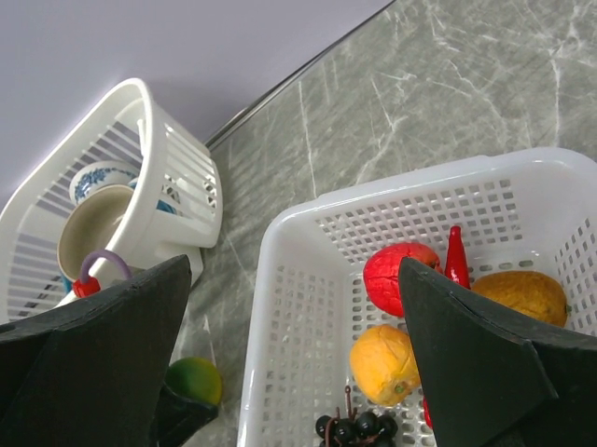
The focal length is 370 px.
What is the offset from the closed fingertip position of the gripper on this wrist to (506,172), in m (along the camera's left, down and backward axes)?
(-0.146, -0.053, -0.105)

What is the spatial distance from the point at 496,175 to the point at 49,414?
27.2 centimetres

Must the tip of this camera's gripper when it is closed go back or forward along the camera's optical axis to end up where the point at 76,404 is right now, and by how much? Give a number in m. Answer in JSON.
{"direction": "back", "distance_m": 0.071}

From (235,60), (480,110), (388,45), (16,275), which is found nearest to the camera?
(480,110)

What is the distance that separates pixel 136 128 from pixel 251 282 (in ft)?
1.108

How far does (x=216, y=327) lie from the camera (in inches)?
18.97

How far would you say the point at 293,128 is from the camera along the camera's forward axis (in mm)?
549

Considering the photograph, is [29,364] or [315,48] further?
[315,48]

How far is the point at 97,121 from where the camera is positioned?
578 mm

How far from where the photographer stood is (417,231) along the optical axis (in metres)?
0.326

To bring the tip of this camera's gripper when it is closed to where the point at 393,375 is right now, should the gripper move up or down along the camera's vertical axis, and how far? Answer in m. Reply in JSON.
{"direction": "down", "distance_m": 0.101}

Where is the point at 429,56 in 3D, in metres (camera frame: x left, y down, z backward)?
(-0.156, -0.209, -0.461)

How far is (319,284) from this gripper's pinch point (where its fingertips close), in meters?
0.226

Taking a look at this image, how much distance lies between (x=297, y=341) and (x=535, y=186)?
0.750 ft

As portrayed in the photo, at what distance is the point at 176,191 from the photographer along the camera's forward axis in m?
0.490

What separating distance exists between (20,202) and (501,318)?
772mm

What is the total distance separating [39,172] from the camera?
24.05 inches

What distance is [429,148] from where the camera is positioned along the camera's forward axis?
16.15 inches

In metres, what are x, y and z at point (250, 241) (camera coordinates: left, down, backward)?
(0.077, 0.028, -0.508)

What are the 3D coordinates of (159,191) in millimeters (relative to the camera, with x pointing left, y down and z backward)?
(172, -36, -430)

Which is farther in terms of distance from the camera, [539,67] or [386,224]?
[539,67]

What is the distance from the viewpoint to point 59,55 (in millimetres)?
496

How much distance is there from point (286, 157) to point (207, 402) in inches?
13.01

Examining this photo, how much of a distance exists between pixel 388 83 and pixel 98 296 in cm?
46.1

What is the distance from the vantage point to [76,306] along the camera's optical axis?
0.092 meters

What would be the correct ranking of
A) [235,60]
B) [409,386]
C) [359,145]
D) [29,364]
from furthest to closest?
[235,60], [359,145], [409,386], [29,364]
